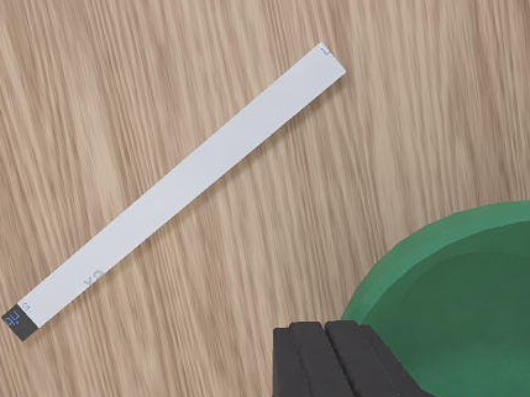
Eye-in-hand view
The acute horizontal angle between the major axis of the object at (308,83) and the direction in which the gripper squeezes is 40 degrees.
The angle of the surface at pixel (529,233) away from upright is 42 degrees.
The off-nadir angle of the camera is 14 degrees.
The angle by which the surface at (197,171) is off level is 0 degrees.
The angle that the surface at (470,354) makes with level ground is 0 degrees.
